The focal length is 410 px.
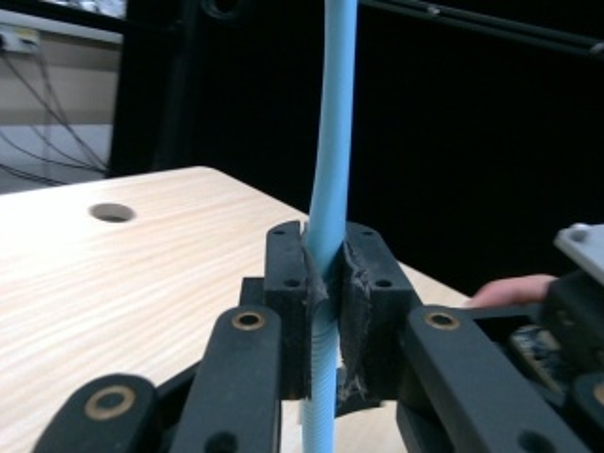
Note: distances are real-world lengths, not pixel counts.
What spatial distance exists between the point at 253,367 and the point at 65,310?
31.3cm

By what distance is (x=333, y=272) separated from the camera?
0.317 ft

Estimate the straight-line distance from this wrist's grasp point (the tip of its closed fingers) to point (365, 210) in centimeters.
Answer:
110.7

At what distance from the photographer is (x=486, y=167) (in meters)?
1.023

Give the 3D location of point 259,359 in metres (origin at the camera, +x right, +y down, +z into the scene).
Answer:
(-0.006, 0.020, 0.062)

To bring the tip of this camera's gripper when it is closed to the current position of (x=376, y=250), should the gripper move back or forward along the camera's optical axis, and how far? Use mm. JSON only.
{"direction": "back", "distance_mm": 20}

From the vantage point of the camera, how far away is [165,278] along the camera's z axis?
38.9 cm

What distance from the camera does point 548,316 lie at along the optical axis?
0.175 metres

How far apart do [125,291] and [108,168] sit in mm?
1296

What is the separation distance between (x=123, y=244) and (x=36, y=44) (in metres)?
1.373

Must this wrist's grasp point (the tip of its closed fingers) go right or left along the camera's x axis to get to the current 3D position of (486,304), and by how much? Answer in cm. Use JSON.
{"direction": "right", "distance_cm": 9.0}

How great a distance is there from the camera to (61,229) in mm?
412

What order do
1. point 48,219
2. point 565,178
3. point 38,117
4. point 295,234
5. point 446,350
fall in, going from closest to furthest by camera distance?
point 446,350 < point 295,234 < point 48,219 < point 565,178 < point 38,117

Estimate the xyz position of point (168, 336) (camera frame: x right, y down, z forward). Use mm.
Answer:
(-106, 88, 321)

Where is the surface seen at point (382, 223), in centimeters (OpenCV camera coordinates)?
(22.9, -0.8, 118.7)

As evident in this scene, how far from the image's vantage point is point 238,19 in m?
1.248

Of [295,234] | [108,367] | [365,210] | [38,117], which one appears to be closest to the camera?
[295,234]

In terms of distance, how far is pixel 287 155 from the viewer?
1.286m

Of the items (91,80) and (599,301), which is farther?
(91,80)

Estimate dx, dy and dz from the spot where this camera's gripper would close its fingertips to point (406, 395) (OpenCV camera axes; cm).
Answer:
(1.4, 2.3, -3.9)

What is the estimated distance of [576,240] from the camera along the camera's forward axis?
0.161 m

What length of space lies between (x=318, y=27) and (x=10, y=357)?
112.9 cm

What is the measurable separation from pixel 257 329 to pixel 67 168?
2041mm

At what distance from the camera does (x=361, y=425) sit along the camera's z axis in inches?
11.76

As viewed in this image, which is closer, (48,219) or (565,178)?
(48,219)

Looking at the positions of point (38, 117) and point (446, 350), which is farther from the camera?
point (38, 117)

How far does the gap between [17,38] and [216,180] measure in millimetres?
1190
